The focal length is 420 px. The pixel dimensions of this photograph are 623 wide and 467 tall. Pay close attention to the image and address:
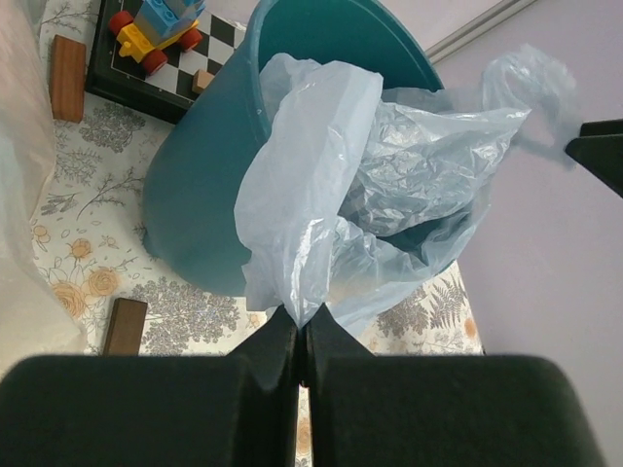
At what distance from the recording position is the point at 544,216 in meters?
0.81

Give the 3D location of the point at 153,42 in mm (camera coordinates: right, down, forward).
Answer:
(-168, -203, 444)

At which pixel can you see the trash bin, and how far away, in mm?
(198, 196), 328 mm

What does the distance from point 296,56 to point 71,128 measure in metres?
0.25

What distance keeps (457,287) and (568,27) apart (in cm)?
51.7

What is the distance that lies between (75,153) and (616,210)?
0.84m

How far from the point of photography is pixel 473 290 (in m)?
0.91

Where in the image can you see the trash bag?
(364, 174)

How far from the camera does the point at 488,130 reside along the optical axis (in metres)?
0.25

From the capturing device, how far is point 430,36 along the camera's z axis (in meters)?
0.86

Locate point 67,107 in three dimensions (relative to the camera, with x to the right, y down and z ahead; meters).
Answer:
(-0.248, -0.128, 0.423)

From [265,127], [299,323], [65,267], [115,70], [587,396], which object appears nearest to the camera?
[299,323]

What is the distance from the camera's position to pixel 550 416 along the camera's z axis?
0.03m

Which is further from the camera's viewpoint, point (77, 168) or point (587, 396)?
point (587, 396)

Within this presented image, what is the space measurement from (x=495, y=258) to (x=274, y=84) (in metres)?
0.76

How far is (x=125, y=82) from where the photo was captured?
1.464 ft

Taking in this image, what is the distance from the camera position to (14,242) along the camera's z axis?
7.46 inches

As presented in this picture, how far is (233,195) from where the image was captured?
29.4 cm

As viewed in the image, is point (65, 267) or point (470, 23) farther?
point (470, 23)
